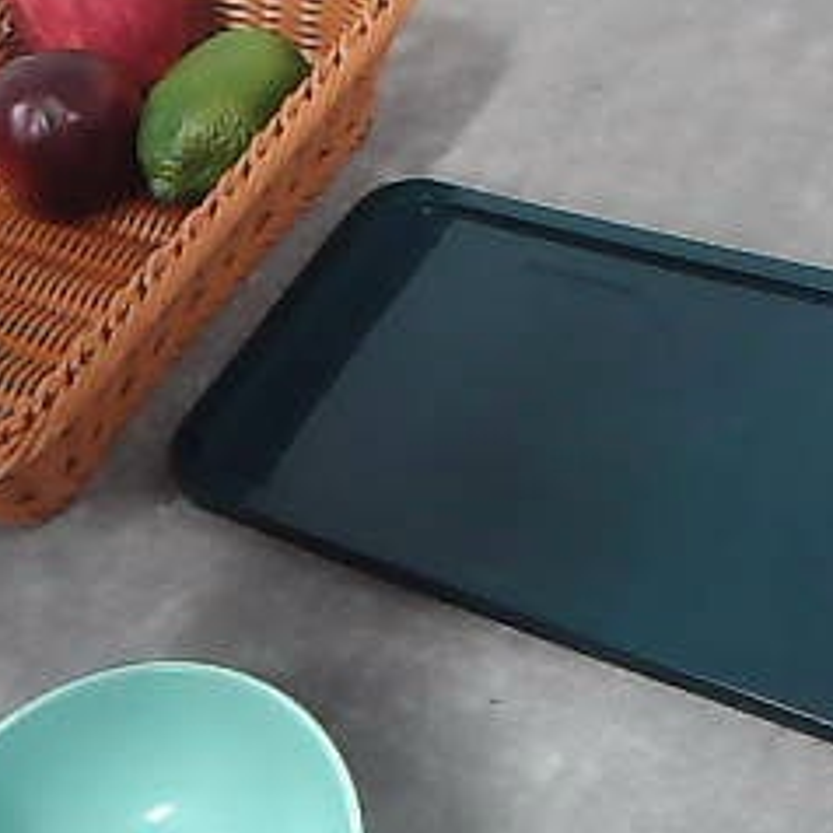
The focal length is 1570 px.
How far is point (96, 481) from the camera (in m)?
0.531
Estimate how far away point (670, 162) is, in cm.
58.3
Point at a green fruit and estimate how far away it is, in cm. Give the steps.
Pixel: (236, 75)
Edges: (147, 177), (275, 33)
Size in pixels = √((275 - 147)² + (177 - 33)²) = 193 px
Physical size ≈ 7.5 cm
Distance = focal length · physical size / size in pixels = 1570 · 7.5 / 193 = 61.0 cm
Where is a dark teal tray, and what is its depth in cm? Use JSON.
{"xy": [775, 484], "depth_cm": 47.0}
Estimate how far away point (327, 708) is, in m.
0.456
